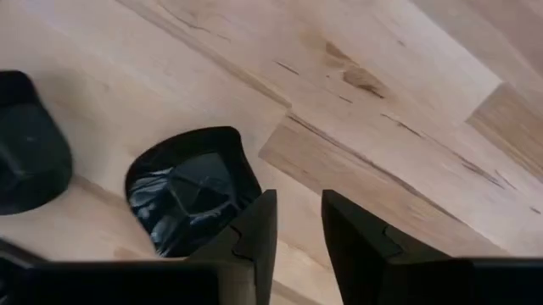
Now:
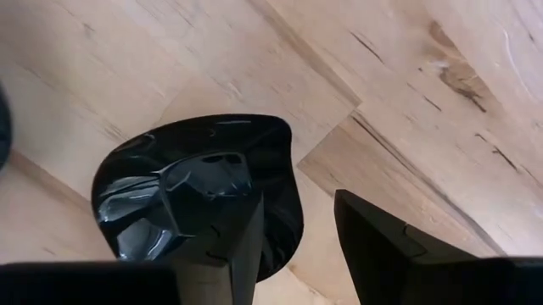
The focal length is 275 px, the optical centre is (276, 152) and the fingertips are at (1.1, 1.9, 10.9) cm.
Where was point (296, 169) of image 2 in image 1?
[257, 158]
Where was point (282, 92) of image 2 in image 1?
[236, 107]
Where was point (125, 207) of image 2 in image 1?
[145, 197]
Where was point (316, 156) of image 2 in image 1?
[270, 147]
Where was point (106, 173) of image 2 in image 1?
[131, 177]
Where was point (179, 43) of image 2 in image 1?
[163, 86]
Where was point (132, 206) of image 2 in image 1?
[150, 196]
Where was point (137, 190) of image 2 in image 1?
[152, 185]
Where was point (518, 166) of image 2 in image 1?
[420, 133]
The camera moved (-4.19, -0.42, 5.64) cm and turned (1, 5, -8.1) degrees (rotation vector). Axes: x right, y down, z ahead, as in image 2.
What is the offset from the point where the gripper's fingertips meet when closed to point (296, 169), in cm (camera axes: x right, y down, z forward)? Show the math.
Same point in image 1: (257, 158)
Lens distortion: small
With the camera's turn undone = (257, 158) rotated by (-1, -5, 8.1) degrees = (232, 158)
Shift in x = 232 − 296 = -64 px
Pixels from centre = 232 − 276 = -44 px
Depth = (focal length × move right − pixels from centre × move ahead) / shift = (275 × (-4.19) − (-44) × 5.64) / (-64) = (-1152.25 − (-248.16)) / (-64) = -904.09 / (-64) = 14.1 cm
Right of the camera = (x − centre x) × depth / focal length = (296 − 276) × 14.1 / 275 = 1.0 cm
Down from the camera = (y − centre y) × depth / focal length = (169 − 152) × 14.1 / 275 = 0.9 cm
Offset = (right, down, depth) − fingertips = (1.0, 0.9, 14.1) − (1.1, 1.9, 10.9) = (-0.1, -1.0, 3.2) cm
Between the fingers? no
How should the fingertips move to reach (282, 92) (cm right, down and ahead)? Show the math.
Same point in image 1: (236, 107)
Lens distortion: small
With the camera's turn undone = (236, 107) rotated by (-1, -5, 8.1) degrees = (218, 104)
Shift in x = 218 − 282 = -64 px
Pixels from centre = 218 − 276 = -58 px
Depth = (focal length × move right − pixels from centre × move ahead) / shift = (275 × (-4.19) − (-58) × 5.64) / (-64) = (-1152.25 − (-327.12)) / (-64) = -825.13 / (-64) = 12.9 cm
Right of the camera = (x − centre x) × depth / focal length = (282 − 276) × 12.9 / 275 = 0.3 cm
Down from the camera = (y − centre y) × depth / focal length = (92 − 152) × 12.9 / 275 = -2.8 cm
Offset = (right, down, depth) − fingertips = (0.3, -2.8, 12.9) − (1.1, 1.9, 10.9) = (-0.8, -4.7, 2.0) cm
Between the fingers? no
